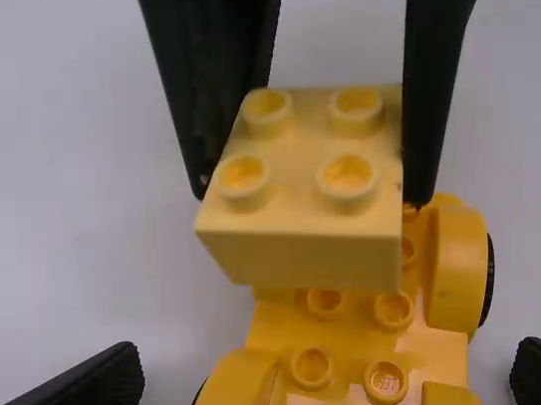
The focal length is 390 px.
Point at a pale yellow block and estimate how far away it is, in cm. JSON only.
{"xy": [298, 261], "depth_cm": 6.5}
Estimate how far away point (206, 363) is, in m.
0.11
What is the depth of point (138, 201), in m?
0.15
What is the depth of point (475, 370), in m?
0.10
